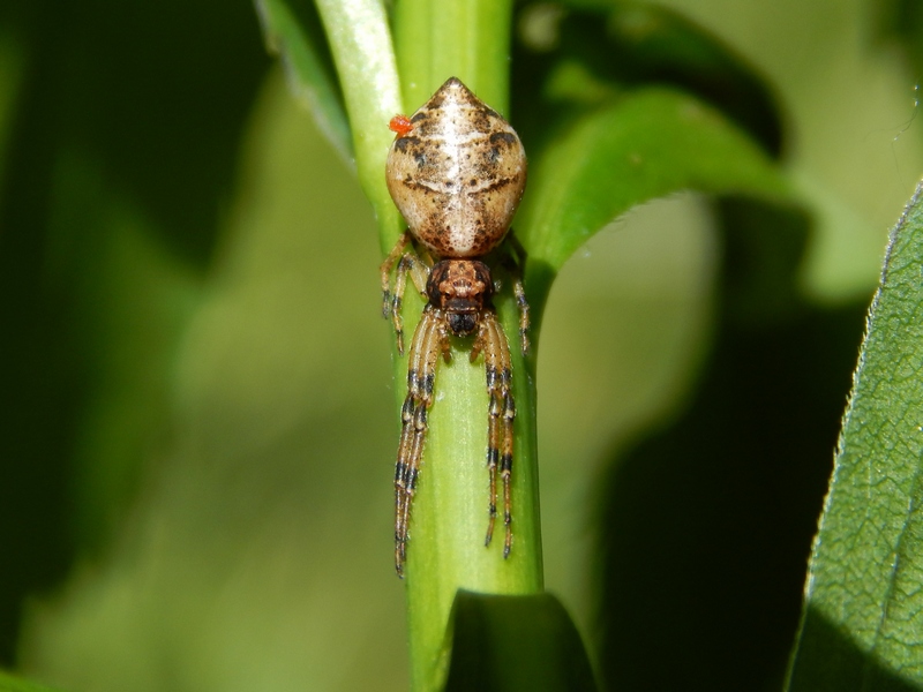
Compute the depth of the spider in camera coordinates. In centimeters, please. Round it. Reply in plain English.
The distance between the camera and the spider comes out to 4 cm.
